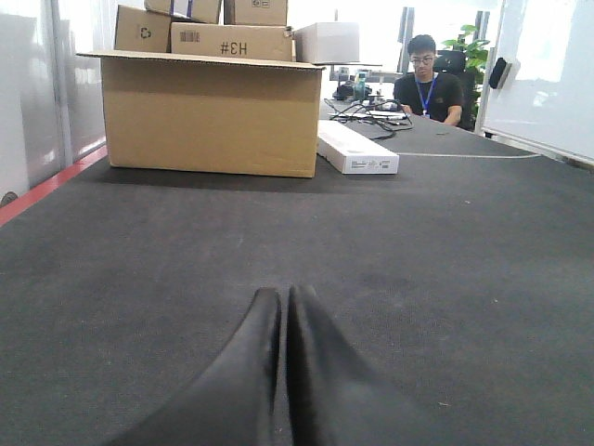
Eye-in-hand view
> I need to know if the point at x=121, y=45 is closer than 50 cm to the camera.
No
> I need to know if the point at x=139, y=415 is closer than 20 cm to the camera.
No
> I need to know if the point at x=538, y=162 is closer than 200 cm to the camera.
Yes
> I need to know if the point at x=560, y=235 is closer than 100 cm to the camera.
Yes
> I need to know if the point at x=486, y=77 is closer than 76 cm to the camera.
No
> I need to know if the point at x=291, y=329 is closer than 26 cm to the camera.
Yes
